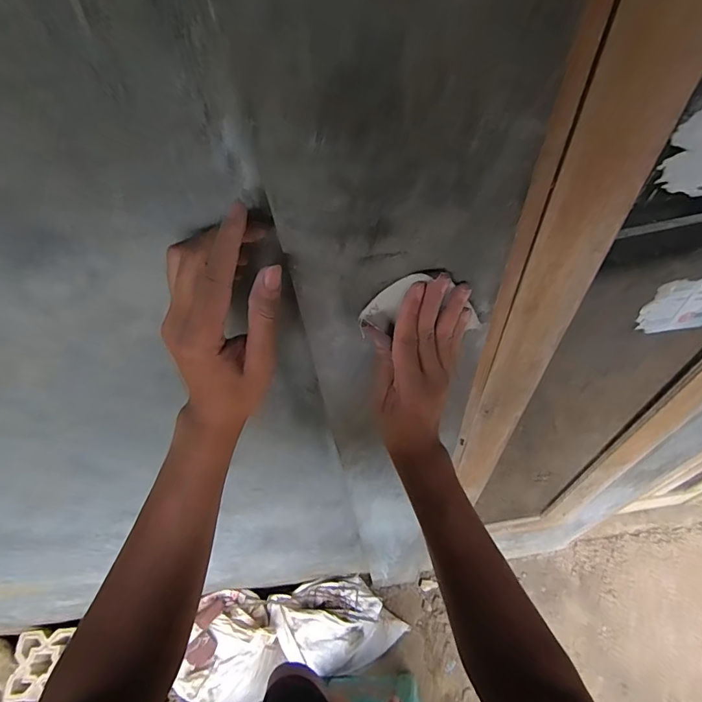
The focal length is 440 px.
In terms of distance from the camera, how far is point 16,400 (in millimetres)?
437

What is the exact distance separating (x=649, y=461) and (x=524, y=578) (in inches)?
38.50

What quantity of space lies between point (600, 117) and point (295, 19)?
214 millimetres

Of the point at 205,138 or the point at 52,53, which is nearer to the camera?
the point at 52,53

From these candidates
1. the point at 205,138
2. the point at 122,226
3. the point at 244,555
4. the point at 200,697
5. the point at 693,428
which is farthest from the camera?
the point at 200,697

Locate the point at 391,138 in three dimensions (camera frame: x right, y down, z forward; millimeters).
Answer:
(23, -119, 253)

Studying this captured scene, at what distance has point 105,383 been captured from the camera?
1.496 ft

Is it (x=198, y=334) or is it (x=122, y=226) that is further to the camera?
(x=122, y=226)

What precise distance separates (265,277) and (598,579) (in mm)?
1947

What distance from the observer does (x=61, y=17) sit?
21.7cm

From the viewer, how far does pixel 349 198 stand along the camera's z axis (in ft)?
0.924

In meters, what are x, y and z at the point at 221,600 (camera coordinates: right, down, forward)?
(-0.402, 0.777, 1.361)

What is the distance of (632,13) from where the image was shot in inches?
9.90

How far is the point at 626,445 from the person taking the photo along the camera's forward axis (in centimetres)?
85.3

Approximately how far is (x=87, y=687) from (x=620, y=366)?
75.99 inches

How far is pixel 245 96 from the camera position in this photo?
0.225m

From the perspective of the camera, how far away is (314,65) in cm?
21.7

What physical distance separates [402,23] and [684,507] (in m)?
2.190

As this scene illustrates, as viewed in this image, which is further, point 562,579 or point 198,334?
point 562,579

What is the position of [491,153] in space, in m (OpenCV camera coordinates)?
(0.084, -0.117, 0.269)

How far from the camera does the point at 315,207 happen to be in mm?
283

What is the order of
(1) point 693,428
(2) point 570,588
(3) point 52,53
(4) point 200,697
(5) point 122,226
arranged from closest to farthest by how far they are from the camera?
(3) point 52,53 < (5) point 122,226 < (1) point 693,428 < (4) point 200,697 < (2) point 570,588

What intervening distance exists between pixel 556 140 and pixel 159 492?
0.384 meters
